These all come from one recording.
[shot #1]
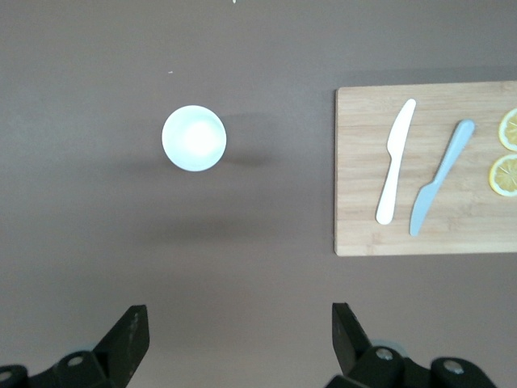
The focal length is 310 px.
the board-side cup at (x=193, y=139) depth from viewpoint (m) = 0.390
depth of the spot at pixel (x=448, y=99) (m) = 0.415
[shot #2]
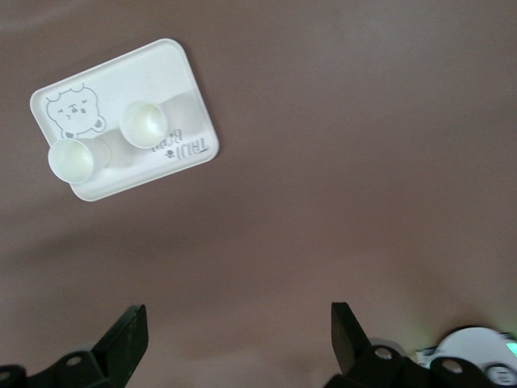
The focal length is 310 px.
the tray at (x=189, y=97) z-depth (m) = 0.558
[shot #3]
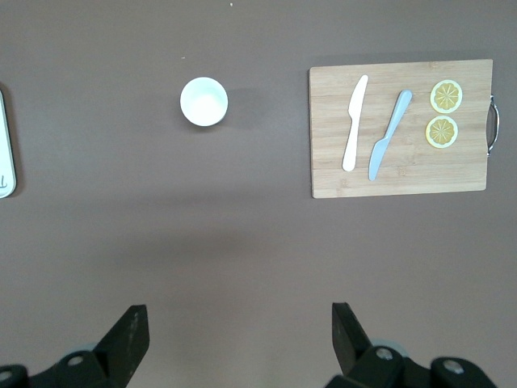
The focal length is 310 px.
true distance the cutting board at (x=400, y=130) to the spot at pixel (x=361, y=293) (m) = 0.326
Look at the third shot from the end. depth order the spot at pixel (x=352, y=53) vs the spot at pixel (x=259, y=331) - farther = spot at pixel (x=259, y=331)
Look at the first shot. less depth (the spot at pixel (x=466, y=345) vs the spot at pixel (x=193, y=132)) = spot at pixel (x=193, y=132)
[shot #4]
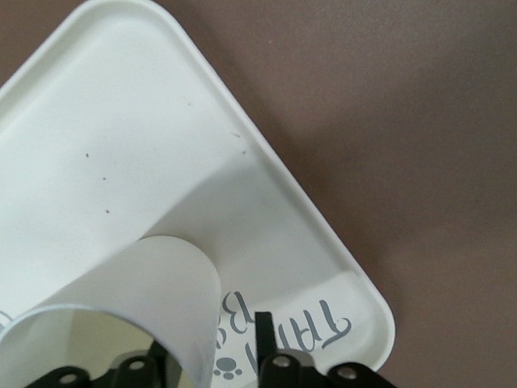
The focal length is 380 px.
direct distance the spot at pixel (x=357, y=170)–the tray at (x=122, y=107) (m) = 0.115
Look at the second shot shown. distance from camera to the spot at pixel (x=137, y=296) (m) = 0.685
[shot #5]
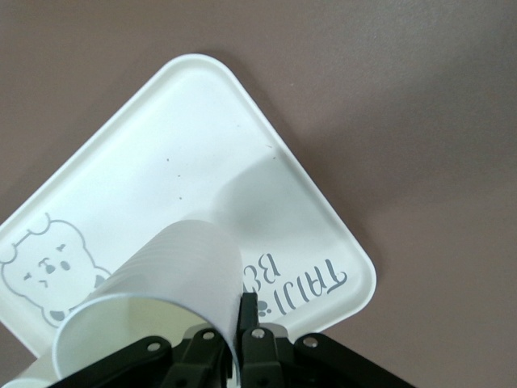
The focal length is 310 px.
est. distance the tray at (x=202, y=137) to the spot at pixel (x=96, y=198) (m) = 0.106
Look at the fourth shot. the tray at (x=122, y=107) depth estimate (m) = 0.178
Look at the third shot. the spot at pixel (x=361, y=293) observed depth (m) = 0.626
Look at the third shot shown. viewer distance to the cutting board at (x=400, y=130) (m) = 0.572
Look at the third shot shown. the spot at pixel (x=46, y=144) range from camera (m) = 0.588
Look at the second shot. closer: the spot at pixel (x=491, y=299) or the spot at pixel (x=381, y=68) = spot at pixel (x=381, y=68)
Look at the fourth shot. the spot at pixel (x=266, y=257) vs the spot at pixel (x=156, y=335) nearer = spot at pixel (x=156, y=335)
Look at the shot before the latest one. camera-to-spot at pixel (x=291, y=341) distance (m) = 0.203
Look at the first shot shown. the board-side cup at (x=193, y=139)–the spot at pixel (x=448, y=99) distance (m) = 0.339
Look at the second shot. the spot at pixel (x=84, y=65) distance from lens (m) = 0.554
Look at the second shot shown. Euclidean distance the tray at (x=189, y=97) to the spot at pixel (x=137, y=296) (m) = 0.442
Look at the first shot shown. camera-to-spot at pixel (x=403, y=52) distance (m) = 0.419
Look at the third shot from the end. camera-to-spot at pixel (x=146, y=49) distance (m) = 0.567
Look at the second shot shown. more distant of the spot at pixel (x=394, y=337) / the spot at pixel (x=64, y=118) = spot at pixel (x=394, y=337)
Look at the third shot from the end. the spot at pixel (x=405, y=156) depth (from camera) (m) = 0.579
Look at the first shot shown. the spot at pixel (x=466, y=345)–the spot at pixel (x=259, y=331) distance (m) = 0.328
